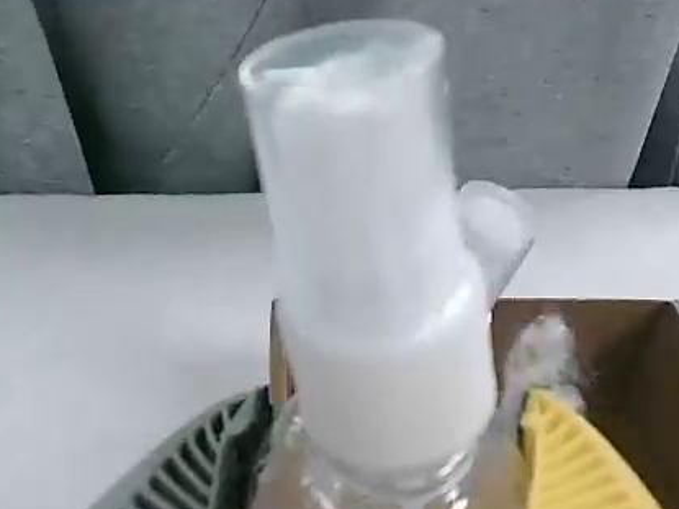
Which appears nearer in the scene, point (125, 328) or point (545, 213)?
point (125, 328)

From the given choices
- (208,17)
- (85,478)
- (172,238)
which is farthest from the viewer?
(172,238)

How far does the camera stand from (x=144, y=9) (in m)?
0.336

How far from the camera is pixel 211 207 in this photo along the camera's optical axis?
1.445 ft

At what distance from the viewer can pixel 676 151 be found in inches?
16.64

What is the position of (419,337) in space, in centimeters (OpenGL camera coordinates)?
(0.9, -0.9, -7.9)

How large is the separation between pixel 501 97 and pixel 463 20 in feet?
0.142

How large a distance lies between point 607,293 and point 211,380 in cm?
20.7

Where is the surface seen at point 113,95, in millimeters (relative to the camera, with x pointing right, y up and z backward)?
(-109, 76, -365)

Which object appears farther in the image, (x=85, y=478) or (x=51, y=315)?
(x=51, y=315)

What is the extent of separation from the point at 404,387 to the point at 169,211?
36.9cm

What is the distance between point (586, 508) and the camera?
9.3 centimetres

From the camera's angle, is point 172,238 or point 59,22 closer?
point 59,22

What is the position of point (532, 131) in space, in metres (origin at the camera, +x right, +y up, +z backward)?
(0.098, 0.062, -0.378)

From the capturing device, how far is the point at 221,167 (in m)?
0.398

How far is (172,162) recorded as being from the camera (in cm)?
39.4

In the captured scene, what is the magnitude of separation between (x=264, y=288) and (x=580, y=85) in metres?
0.186

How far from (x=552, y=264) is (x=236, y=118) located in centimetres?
18.3

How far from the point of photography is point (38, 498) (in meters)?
0.270

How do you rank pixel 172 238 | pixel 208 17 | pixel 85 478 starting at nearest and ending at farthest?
pixel 85 478
pixel 208 17
pixel 172 238

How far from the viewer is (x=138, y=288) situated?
372 mm

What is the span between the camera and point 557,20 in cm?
34.9

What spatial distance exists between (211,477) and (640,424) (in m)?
0.229
